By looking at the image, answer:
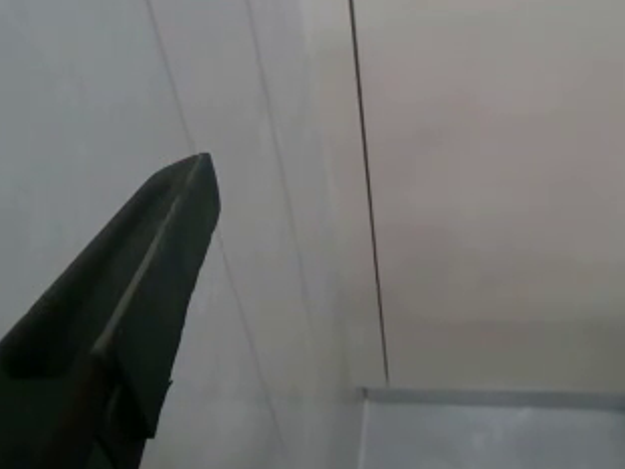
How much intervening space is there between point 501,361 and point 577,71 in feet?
1.140

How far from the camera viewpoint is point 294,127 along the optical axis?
0.455 meters

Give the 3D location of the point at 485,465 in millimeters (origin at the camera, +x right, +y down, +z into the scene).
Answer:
(202, 270, 753)

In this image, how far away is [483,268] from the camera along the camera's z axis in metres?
0.593

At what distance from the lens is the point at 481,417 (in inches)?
31.43

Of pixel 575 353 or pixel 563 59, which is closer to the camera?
pixel 563 59

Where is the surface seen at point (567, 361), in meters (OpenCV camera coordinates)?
(0.273, 0.136, 0.674)

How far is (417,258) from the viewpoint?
1.949ft

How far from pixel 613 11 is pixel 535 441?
1.759ft

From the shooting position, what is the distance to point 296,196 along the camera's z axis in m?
0.468

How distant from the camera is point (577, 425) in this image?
2.538 feet

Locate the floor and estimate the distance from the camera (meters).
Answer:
(537, 457), 0.751 meters

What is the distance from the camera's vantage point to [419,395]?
0.801 meters

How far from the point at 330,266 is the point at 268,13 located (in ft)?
0.820

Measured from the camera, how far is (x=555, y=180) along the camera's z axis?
1.680 feet

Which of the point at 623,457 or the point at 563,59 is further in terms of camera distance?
the point at 623,457

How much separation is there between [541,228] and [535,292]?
8.2cm
